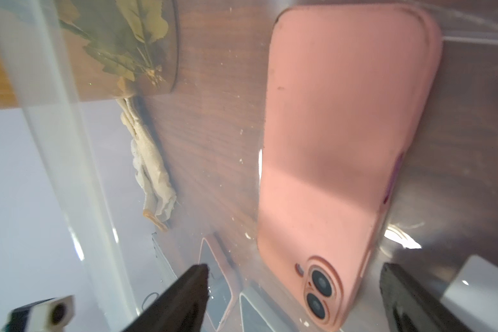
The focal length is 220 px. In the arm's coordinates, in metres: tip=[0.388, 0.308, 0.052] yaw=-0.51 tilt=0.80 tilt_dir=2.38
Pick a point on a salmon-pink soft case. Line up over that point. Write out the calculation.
Salmon-pink soft case: pixel (344, 127)
Where the gripper would land: (317, 247)
Offset right in the picture ~ 0.010 m
Offset up in the picture ~ 0.060 m
Picture right, in the arm's axes = (cos(yaw), sin(yaw)) = (cos(-0.51), sin(-0.51)) = (0.873, -0.488)
Picture up, in the arm's axes = (-sin(yaw), cos(yaw)) = (0.488, 0.873)
Move = offset right * picture right + offset up * picture up = 0.010 * (0.873, -0.488) + 0.060 * (0.488, 0.873) = (0.038, 0.047) m
Goal = tip + move = (0.388, 0.308) + (0.038, 0.047) = (0.426, 0.355) m
Distance to move = sqrt(0.038**2 + 0.047**2) = 0.060 m
Lined up to begin with (within 0.02 m)? 0.060 >= 0.02, so no
